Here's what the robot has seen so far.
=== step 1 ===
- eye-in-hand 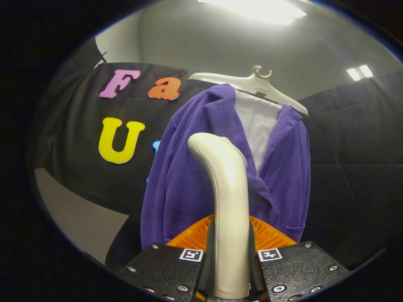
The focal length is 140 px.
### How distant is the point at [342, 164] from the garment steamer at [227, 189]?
Somewhere around 69.9 cm.

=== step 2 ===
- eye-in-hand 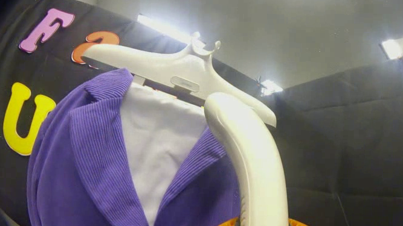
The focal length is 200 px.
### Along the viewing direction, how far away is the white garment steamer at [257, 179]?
Around 11.2 cm.

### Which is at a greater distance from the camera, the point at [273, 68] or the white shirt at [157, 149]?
The point at [273, 68] is farther.

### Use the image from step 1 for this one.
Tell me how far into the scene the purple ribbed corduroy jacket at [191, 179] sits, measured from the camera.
22.7 cm, roughly.

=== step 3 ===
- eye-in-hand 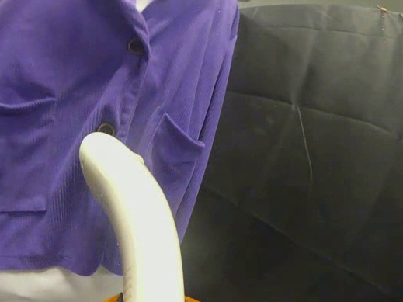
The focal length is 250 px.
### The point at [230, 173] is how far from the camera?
Maybe 82.6 cm.

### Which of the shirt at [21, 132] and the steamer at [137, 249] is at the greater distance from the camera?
I'd go with the shirt.

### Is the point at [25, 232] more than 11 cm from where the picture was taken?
yes

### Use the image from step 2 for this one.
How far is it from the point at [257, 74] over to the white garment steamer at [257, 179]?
Roughly 311.3 cm in a straight line.

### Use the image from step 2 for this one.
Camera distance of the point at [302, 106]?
Looks like 84.0 cm.

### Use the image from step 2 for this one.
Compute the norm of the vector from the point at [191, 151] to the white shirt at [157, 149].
Around 5.0 cm.

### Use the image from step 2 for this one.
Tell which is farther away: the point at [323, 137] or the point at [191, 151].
The farther one is the point at [323, 137].

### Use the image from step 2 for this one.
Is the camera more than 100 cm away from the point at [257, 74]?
yes

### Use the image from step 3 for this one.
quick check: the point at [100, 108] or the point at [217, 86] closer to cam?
That's the point at [100, 108].

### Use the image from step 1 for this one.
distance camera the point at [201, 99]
It's 28.0 cm away.

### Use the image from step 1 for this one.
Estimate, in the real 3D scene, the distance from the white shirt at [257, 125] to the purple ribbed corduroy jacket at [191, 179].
Around 19.7 cm.

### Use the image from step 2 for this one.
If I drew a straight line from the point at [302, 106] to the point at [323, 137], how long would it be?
Around 25.0 cm.

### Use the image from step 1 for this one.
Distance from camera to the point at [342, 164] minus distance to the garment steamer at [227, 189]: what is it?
About 27.6 cm further away.

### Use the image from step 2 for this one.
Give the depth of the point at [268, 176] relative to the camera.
Roughly 11.2 cm.

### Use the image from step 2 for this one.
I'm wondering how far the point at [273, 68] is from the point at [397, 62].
239.3 cm

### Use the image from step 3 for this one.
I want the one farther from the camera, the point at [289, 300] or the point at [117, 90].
The point at [289, 300].

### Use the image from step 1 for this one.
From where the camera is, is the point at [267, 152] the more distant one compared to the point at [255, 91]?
no

